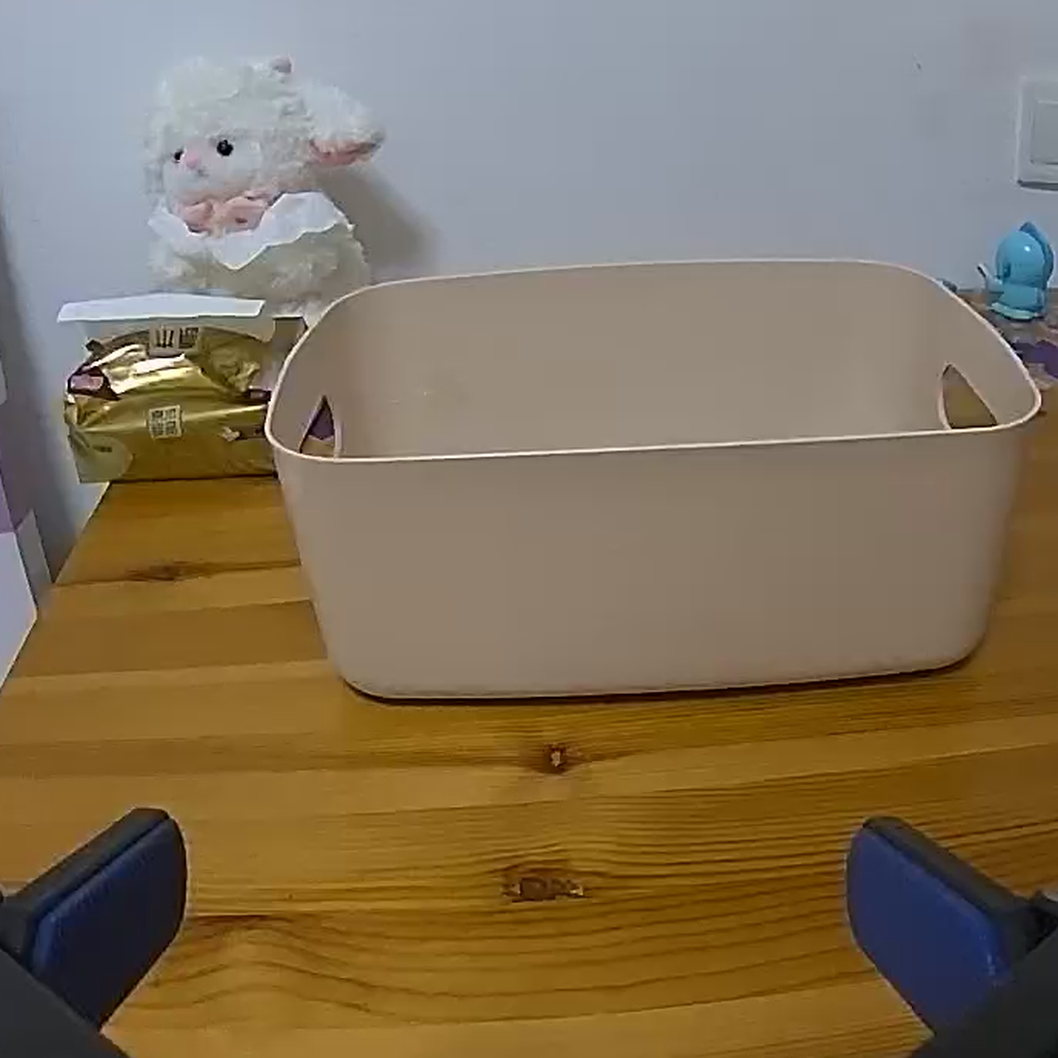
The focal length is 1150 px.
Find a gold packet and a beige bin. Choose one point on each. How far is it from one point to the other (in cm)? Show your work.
Gold packet: pixel (163, 399), depth ≈ 64.0 cm
Beige bin: pixel (598, 475), depth ≈ 38.5 cm
Gap across the image ≈ 24.2 cm
Depth gap = 64.0 - 38.5 = 25.5 cm
Distance = sqrt(gap across the image^2 + depth gap^2) = sqrt(24.2^2 + 25.5^2) = 35.2 cm
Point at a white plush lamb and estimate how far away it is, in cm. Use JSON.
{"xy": [240, 136], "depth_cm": 67.6}
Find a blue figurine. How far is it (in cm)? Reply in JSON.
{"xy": [1018, 288], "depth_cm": 78.4}
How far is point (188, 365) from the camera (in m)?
0.646
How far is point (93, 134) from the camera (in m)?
0.761
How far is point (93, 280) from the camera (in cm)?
81.8
